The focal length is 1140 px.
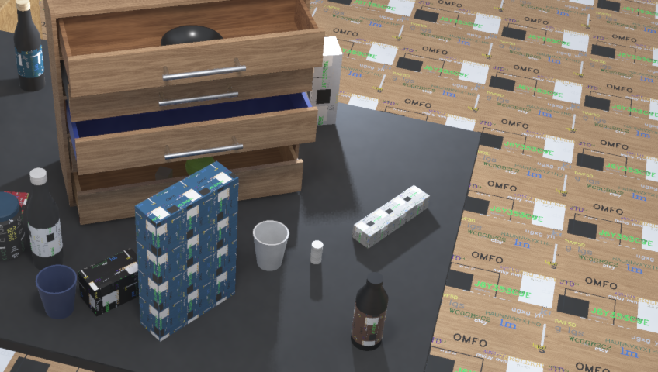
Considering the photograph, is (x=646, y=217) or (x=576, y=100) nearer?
(x=646, y=217)

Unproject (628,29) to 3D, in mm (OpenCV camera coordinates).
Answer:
(1265, -660, 4803)

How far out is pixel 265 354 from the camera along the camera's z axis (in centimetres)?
213.3

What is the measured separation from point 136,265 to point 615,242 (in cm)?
209.8

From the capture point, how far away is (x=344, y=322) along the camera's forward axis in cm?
220.9

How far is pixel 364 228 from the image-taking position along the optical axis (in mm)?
2360

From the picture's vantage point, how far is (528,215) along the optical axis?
387.4 centimetres

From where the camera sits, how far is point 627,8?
16.168 ft

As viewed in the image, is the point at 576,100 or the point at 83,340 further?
the point at 576,100

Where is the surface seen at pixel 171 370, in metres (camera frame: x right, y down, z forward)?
(-0.288, 0.338, 2.089)

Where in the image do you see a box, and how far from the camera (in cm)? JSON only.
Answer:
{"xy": [187, 249], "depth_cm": 204.1}

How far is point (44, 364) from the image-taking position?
3236 mm

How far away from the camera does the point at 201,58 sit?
208.1cm

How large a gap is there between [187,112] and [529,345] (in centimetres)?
154.6

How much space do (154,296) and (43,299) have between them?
0.220m

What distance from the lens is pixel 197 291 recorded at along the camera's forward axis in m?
2.138

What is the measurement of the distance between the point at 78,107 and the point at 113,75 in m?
0.125
